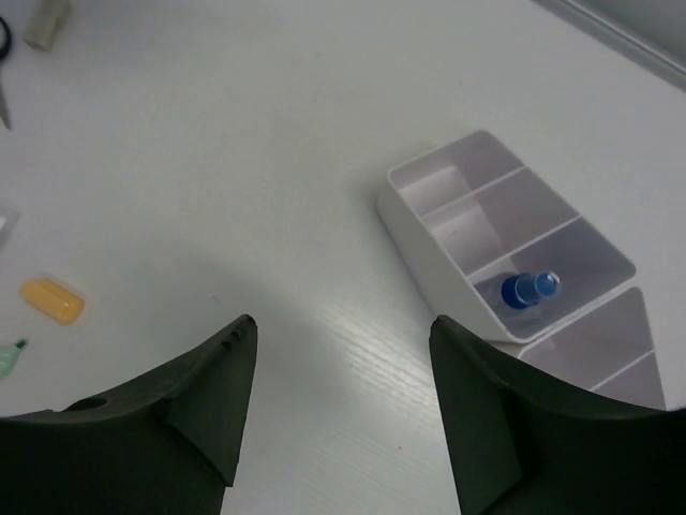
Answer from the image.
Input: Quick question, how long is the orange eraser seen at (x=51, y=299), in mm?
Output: around 48 millimetres
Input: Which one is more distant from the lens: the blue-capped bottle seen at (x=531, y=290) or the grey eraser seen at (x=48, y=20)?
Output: the grey eraser
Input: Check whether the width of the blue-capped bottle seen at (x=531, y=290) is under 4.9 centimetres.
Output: yes
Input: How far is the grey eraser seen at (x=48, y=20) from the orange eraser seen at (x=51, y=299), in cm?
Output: around 25.8 centimetres
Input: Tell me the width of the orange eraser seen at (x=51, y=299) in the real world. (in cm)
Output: around 2.4 centimetres
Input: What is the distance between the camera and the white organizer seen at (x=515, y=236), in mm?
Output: around 359 millimetres
